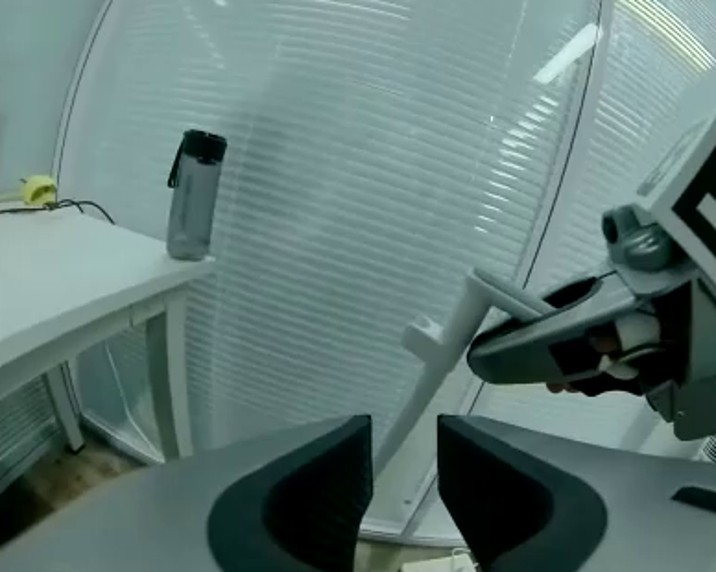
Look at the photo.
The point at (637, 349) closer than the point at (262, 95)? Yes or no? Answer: Yes.
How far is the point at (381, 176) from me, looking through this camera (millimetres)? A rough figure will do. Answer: 468 mm.
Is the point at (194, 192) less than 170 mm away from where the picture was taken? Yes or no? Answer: No.
